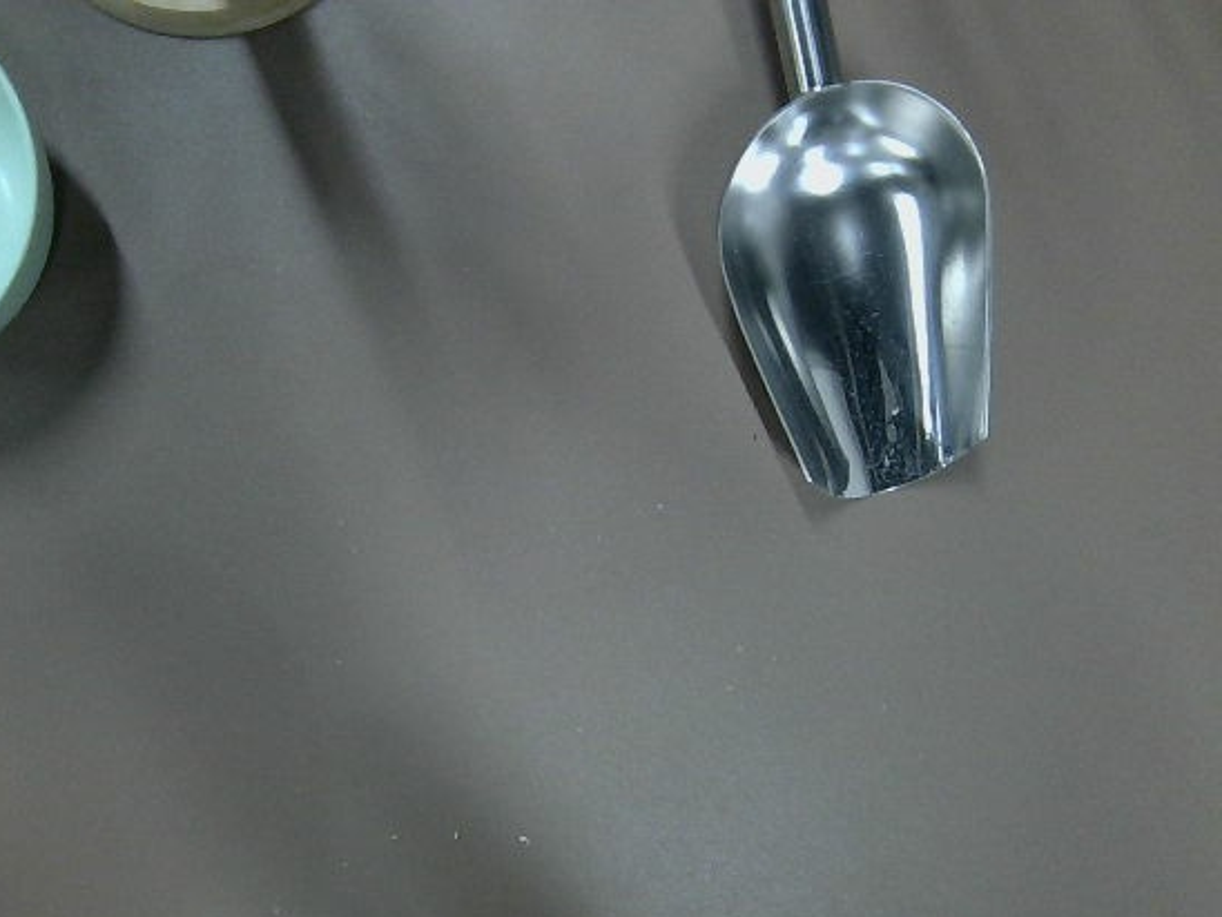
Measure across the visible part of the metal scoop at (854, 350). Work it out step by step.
Real span ≈ 14.7 cm
Edge pixels: (854, 81), (854, 498)
Span in pixels = 498 - 81 = 417 px
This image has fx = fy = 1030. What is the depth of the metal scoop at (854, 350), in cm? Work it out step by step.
Distance from the camera = focal length × real span / span in pixels = 1030 × 14.7 / 417 = 36.3 cm
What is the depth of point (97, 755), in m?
0.406
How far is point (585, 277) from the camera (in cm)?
39.9
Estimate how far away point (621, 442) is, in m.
0.401
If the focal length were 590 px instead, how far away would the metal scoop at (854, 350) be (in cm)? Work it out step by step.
Distance from the camera = focal length × real span / span in pixels = 590 × 14.7 / 417 = 20.8 cm
